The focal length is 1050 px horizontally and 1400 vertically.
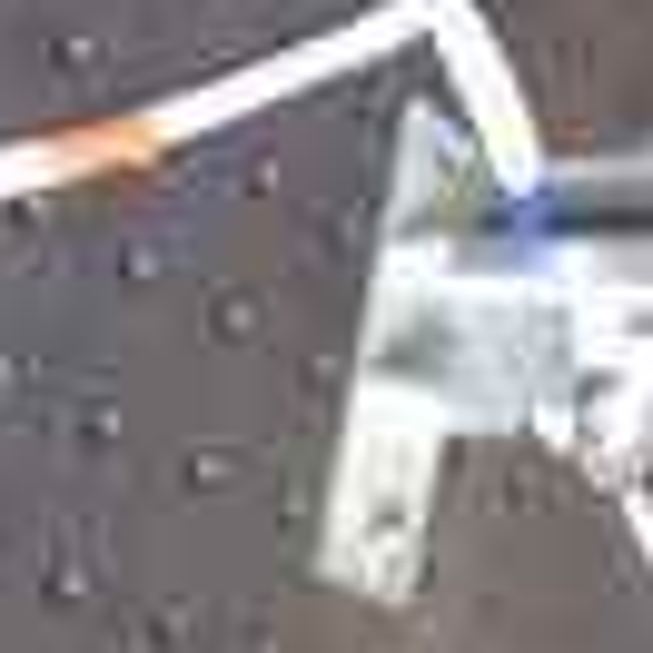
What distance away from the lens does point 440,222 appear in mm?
257

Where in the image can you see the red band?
(113, 153)

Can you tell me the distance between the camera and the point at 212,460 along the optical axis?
0.723 feet

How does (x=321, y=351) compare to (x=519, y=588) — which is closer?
(x=321, y=351)

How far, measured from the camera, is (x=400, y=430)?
254 mm

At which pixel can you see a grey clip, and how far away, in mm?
(430,390), 244 mm

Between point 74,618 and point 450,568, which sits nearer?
point 74,618

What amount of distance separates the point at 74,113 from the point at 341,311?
75 millimetres

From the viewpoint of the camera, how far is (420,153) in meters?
0.257

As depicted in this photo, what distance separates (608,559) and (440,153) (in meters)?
0.117

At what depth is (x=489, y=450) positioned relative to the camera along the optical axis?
279 mm

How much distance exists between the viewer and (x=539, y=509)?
0.292 meters

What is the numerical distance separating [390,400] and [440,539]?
0.118ft

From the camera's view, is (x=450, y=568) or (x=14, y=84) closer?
(x=14, y=84)

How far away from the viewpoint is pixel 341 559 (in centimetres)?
24.2

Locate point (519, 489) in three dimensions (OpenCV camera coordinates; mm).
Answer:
(54, 34, 288)

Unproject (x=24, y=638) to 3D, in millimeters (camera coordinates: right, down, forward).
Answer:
(-58, 45, 193)

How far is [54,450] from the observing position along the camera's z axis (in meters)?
0.197
